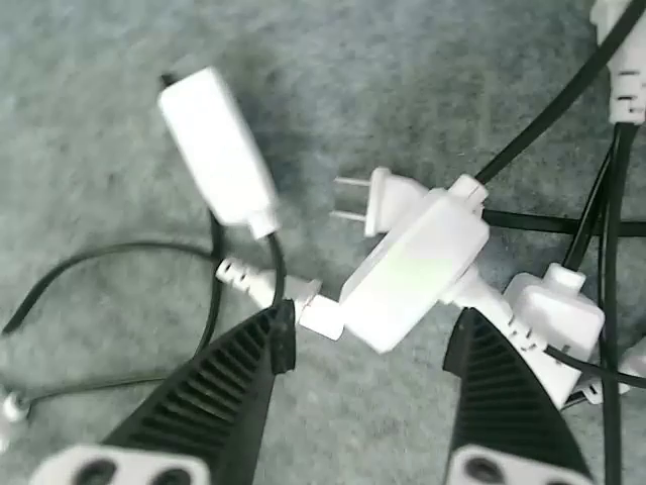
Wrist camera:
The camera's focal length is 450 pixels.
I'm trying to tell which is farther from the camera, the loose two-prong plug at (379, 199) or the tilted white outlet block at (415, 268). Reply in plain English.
Comparing the tilted white outlet block at (415, 268) and the loose two-prong plug at (379, 199), the more distant object is the loose two-prong plug.
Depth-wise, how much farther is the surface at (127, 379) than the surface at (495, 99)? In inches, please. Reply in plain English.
Subtracting the depth of the surface at (495, 99) from that of the surface at (127, 379) gives 2.0 inches.
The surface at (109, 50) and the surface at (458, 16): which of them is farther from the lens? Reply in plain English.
Comparing how far the surface at (109, 50) and the surface at (458, 16) are from the camera, the farther is the surface at (109, 50).
